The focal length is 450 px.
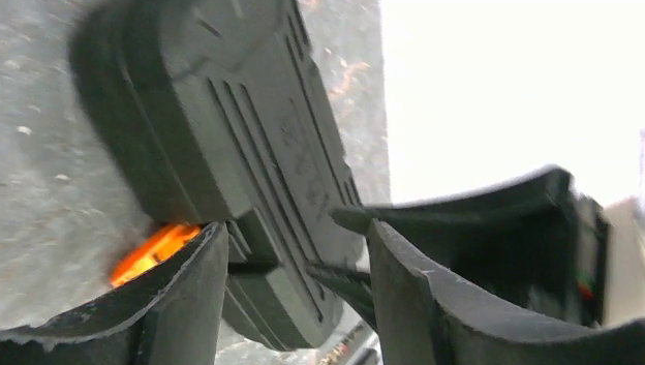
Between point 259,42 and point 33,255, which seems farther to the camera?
point 259,42

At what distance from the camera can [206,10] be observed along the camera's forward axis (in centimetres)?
19.2

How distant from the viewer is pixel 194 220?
0.733 feet

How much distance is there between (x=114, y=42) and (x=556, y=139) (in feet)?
2.106

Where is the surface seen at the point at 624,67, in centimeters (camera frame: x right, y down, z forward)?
(41.4, -15.7, 62.4)

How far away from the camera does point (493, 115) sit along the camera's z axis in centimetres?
69.0

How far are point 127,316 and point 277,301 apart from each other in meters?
0.185

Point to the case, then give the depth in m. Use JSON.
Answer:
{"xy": [211, 104], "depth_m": 0.193}

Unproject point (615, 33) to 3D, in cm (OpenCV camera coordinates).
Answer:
(40.3, -20.5, 62.6)

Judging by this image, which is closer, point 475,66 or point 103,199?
point 103,199

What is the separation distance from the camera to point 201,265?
10.7cm

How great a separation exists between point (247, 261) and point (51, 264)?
9.7 centimetres

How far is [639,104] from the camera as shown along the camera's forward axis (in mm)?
620

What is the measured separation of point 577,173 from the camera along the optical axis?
654 millimetres

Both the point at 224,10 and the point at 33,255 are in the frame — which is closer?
the point at 33,255

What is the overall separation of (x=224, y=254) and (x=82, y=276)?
110 millimetres

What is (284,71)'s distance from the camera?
0.258 m

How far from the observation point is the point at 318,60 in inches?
18.58

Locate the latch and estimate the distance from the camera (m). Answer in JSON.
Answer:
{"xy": [154, 249], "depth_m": 0.229}
